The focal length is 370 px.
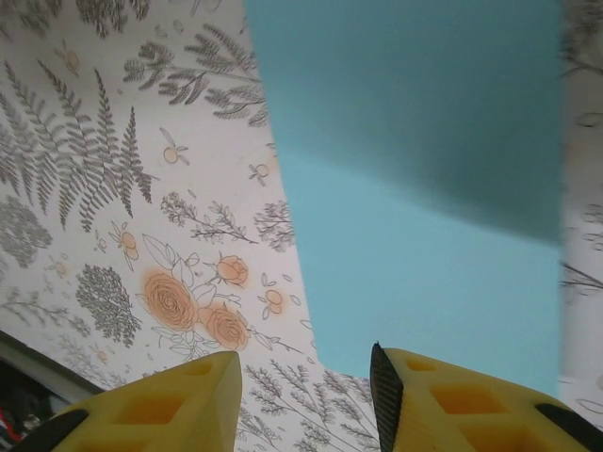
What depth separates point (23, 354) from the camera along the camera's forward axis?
1.087ft

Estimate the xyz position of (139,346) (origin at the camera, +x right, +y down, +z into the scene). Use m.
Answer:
(-0.112, 0.082, 0.249)

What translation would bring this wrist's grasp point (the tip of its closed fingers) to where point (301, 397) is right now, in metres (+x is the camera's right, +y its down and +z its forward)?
(-0.002, 0.059, 0.109)

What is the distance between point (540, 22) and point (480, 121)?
0.104ft

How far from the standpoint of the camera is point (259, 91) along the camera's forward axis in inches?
6.00

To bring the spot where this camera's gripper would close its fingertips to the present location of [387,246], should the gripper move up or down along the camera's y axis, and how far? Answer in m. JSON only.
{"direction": "up", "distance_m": 0.027}

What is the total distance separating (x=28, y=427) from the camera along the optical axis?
361 mm

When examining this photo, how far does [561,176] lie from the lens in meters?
0.12

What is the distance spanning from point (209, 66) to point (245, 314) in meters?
0.12

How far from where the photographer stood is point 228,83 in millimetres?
157

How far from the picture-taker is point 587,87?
10.9 centimetres

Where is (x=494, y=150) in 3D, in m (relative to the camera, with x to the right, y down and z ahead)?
(0.065, -0.026, 0.124)

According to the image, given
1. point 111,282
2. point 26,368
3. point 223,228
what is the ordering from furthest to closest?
1. point 26,368
2. point 111,282
3. point 223,228

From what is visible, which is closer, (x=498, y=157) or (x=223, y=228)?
(x=498, y=157)

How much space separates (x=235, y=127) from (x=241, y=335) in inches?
4.46

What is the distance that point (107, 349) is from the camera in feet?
0.88

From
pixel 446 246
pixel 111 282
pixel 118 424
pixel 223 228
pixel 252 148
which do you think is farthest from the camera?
pixel 111 282

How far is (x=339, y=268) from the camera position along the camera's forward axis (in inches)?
6.49

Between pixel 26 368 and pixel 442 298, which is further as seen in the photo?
pixel 26 368

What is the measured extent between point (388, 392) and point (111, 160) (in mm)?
188

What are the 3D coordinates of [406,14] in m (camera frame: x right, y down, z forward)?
(0.034, -0.071, 0.122)

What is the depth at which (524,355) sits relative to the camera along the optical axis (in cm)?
14.4

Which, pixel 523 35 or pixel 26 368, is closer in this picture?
pixel 523 35

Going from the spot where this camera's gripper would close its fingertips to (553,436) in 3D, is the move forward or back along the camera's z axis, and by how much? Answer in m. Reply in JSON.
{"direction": "back", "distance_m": 0.039}

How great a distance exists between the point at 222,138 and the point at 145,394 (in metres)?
0.12

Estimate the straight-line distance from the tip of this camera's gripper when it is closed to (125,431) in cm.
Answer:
4.7

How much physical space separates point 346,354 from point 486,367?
0.203 ft
